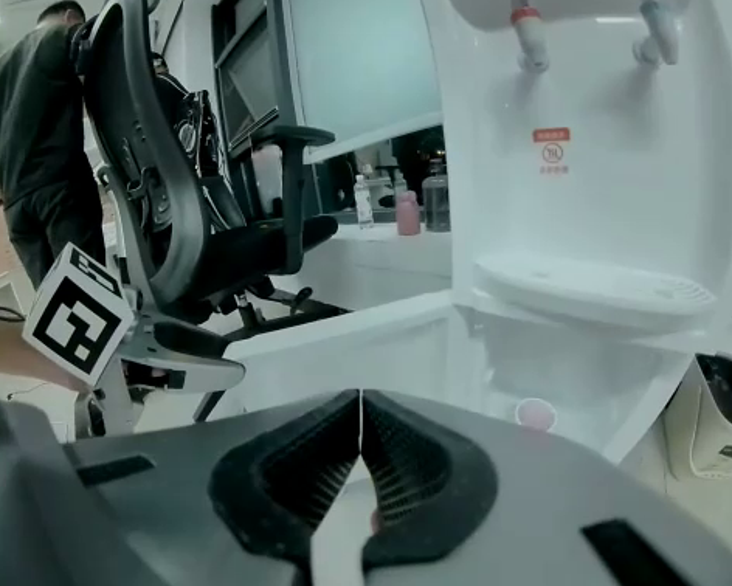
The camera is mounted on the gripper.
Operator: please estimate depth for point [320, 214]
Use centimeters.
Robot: I'd estimate 129.0 centimeters.
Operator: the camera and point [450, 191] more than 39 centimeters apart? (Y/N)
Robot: N
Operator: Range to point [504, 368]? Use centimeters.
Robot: Looks like 34.9 centimeters.
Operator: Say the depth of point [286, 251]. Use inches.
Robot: I'd estimate 20.1 inches.
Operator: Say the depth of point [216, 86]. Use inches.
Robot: It's about 48.6 inches away.
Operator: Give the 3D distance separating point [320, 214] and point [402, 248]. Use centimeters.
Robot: roughly 80.6 centimeters
